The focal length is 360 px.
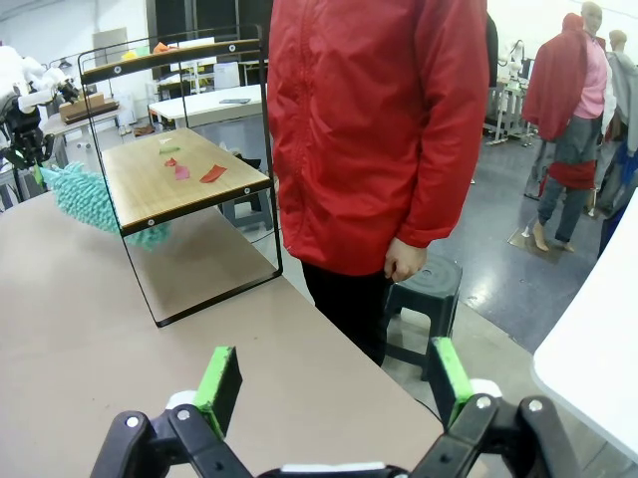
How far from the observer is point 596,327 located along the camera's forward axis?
0.433 m

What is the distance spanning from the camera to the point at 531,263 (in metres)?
2.013

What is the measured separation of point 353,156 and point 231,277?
0.884 ft

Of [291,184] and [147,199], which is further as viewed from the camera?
[291,184]

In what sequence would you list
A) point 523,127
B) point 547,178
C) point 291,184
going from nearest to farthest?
1. point 291,184
2. point 547,178
3. point 523,127

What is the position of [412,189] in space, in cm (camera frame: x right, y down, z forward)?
(15.0, -9.7, 56.3)

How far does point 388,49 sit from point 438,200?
23.3 cm

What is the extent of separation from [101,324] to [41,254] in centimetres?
33.1

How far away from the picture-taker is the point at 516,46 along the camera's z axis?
3.602 meters

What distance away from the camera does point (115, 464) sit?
0.230ft

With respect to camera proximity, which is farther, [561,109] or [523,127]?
[523,127]

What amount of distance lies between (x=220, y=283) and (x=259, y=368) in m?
0.183

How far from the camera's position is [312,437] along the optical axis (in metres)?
0.336

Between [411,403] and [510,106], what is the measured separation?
4.865 m

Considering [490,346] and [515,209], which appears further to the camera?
[515,209]

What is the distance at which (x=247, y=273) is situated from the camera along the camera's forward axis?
569 millimetres

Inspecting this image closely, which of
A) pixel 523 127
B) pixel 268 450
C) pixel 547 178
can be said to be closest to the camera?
pixel 268 450

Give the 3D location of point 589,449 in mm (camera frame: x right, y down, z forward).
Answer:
(1030, 764, 927)

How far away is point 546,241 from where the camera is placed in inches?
87.51

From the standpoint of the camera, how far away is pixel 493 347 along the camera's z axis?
1.491 meters

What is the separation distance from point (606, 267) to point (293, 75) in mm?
700

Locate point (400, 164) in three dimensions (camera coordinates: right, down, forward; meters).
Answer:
(0.125, -0.132, 0.537)

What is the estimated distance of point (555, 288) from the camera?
1.811 metres
